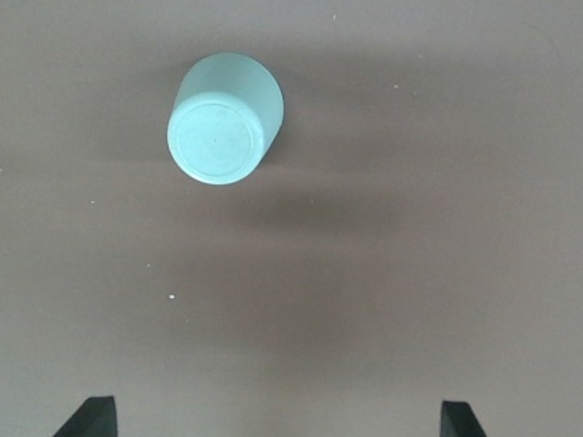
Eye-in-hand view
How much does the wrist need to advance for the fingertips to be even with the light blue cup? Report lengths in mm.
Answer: Roughly 158 mm.
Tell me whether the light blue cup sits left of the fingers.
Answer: Yes.
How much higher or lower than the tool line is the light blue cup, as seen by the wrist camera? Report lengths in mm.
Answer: Up by 103 mm.
